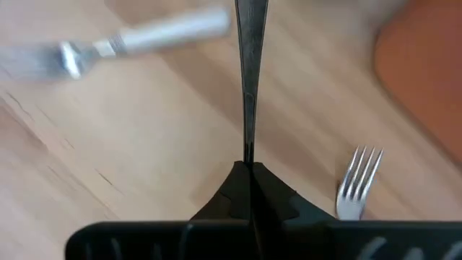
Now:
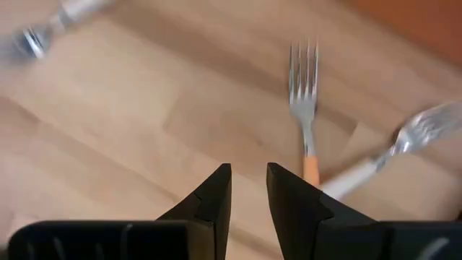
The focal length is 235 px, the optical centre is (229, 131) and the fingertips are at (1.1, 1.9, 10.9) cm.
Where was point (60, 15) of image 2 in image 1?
[111, 42]
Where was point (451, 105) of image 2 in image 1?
out of view
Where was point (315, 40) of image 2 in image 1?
[381, 148]
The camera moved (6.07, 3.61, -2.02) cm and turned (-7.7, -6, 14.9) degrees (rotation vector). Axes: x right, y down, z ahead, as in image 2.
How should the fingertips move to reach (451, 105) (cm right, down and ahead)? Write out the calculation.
In image 1: out of view, so can't triangulate
Depth ≈ 19.8 cm
Right of the camera ≈ 19.0 cm
Down from the camera ≈ -2.2 cm
Offset = (right, down, depth) - fingertips = (19.0, -2.2, 19.8) - (1.1, 1.9, 10.9) = (17.9, -4.1, 8.9) cm
Between the fingers? no
